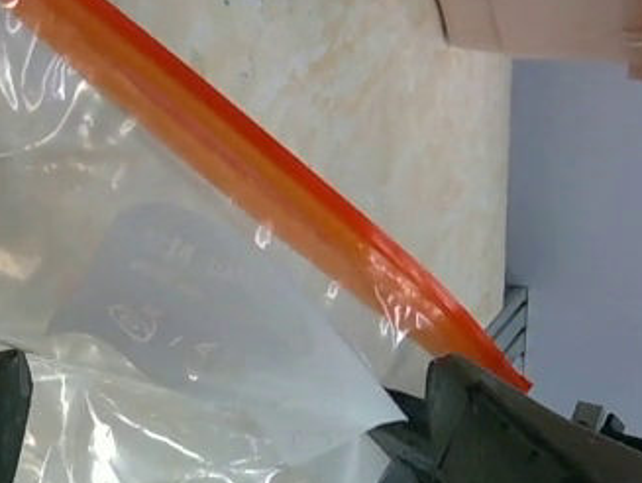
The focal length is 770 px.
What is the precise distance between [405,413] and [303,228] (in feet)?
0.181

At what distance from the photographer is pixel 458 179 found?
2.023 ft

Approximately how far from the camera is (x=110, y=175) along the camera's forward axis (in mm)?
288

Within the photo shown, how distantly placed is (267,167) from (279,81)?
0.647ft

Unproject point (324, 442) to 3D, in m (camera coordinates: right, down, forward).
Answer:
(0.001, 0.054, 0.206)

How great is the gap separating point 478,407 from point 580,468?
0.030 m

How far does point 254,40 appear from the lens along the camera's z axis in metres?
0.365

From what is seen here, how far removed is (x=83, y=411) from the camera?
281mm

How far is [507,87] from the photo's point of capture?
27.28 inches

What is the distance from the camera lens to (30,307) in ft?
0.868

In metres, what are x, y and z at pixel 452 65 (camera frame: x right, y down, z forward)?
(0.093, -0.127, 0.579)

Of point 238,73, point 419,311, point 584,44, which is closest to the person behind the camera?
point 419,311

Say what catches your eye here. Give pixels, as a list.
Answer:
- bag (156, 470)

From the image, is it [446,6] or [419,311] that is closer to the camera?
[419,311]

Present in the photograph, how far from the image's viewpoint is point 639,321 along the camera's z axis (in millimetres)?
772

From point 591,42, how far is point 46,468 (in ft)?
1.324

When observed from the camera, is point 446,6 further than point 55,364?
Yes

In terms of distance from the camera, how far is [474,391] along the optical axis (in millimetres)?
126
